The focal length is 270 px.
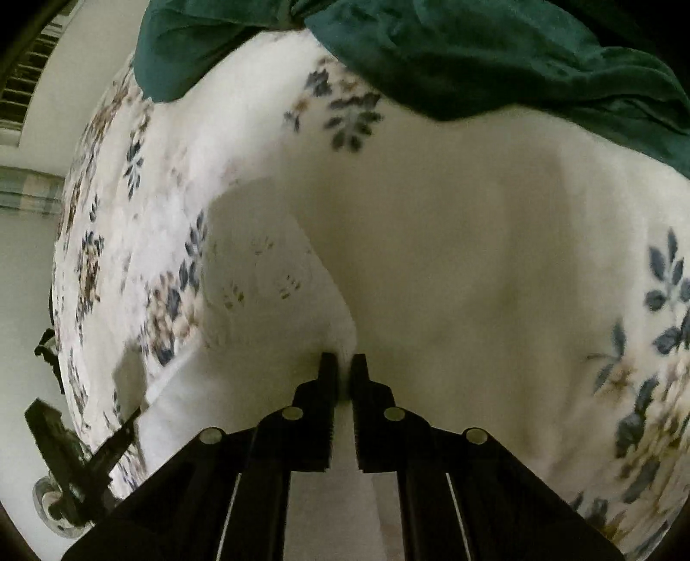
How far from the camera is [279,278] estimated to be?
0.153 meters

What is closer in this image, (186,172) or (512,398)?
(512,398)

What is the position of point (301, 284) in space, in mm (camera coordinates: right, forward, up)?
(-23, 148, 3)

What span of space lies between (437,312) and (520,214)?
0.069 metres

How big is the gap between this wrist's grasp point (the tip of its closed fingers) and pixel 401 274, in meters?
0.053

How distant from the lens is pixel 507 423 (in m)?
0.111

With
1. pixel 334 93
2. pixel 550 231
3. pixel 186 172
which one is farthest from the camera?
pixel 186 172

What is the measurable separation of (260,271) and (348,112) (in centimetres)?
11.5

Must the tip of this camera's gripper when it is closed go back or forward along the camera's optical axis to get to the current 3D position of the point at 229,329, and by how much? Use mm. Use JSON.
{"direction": "forward", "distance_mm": 37}

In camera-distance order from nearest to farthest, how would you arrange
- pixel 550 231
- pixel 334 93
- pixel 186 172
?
pixel 550 231, pixel 334 93, pixel 186 172

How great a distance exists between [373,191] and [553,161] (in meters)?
0.110

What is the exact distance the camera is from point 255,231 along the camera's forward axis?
0.528 feet

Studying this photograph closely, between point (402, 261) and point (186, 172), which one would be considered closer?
point (402, 261)

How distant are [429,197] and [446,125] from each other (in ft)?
0.157

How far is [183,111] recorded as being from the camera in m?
0.210

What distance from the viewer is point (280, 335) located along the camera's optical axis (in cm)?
15.1

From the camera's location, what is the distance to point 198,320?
17.8 cm

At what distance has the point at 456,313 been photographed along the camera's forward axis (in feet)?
0.406

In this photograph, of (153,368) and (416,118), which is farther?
(153,368)

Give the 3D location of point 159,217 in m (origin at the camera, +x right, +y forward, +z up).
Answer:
(-0.186, 0.216, 0.073)

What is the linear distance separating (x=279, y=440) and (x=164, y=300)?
211mm

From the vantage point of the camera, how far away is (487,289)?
118mm

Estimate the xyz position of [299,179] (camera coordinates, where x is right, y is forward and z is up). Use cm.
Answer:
(-2.7, 15.3, 6.8)

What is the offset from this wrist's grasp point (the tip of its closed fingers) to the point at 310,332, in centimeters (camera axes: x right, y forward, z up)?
(-1.9, 1.4, 1.3)

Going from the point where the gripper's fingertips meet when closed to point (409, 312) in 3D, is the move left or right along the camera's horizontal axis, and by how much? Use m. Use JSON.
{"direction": "right", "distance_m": 0.032}

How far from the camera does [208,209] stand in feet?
0.601

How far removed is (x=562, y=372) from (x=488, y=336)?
52 mm
